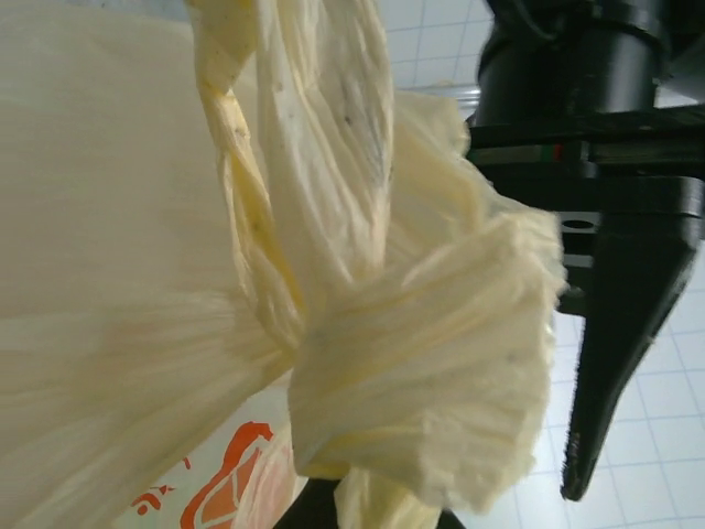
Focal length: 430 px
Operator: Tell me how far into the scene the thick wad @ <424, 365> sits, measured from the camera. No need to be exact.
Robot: 7 centimetres
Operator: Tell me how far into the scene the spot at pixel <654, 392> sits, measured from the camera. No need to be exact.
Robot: 65 centimetres
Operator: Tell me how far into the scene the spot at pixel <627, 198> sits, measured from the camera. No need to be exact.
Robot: 10 centimetres
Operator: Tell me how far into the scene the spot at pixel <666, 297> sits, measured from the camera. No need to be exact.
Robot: 10 centimetres
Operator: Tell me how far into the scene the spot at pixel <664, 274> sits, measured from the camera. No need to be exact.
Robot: 10 centimetres
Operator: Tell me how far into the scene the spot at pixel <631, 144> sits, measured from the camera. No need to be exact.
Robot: 11 centimetres
